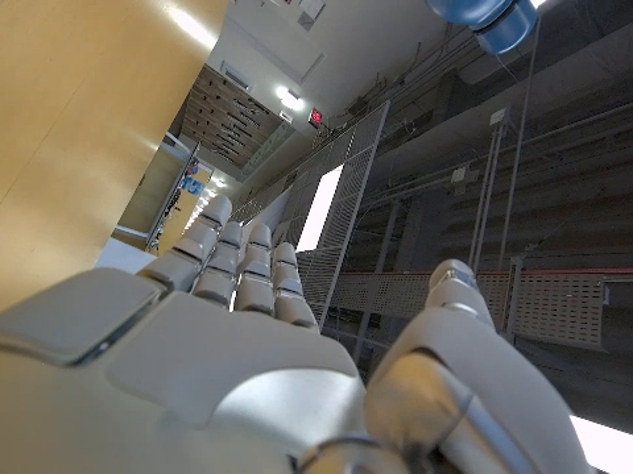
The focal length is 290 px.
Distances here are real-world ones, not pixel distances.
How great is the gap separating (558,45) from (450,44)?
131.6 cm

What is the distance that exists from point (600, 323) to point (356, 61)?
475.9 cm

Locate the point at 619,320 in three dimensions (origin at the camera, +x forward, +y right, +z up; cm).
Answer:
(207.5, 210.2, -54.1)

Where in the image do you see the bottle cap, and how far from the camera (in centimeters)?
[488, 20], 25.3 centimeters

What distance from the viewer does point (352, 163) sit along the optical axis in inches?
157.69

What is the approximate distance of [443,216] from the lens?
12.961ft

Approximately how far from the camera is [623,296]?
6.947ft

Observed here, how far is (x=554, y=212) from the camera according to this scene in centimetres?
282.8

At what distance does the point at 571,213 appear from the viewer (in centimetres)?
271.6

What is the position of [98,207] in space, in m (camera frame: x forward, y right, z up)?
(0.803, -0.608, 0.076)

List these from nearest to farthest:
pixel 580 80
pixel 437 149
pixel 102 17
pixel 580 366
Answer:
pixel 102 17, pixel 580 366, pixel 580 80, pixel 437 149

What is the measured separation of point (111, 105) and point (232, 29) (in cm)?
560.4

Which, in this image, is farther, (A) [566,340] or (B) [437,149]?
(B) [437,149]

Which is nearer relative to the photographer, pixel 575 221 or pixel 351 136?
pixel 575 221

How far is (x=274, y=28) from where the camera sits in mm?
4935

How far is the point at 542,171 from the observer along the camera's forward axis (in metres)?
3.059

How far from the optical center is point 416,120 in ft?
16.133

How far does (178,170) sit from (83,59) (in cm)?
422.4
